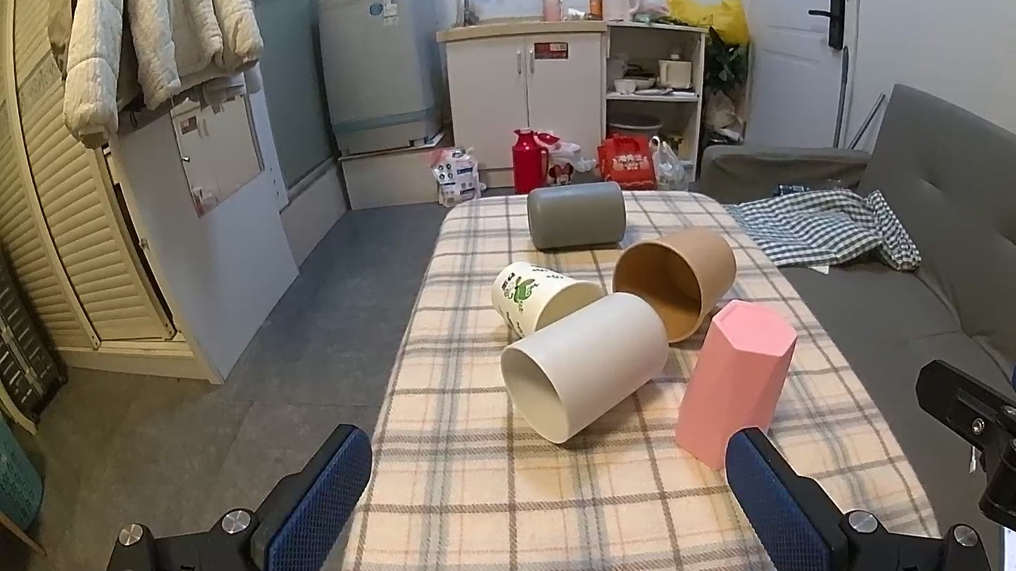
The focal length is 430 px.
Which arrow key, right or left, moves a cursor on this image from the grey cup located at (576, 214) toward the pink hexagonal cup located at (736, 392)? right
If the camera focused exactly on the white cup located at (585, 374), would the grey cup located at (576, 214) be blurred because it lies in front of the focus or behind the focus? behind the focus
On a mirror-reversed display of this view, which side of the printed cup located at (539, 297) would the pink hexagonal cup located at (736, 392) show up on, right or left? left
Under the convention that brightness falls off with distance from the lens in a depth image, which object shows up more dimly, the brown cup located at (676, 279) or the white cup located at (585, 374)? the brown cup
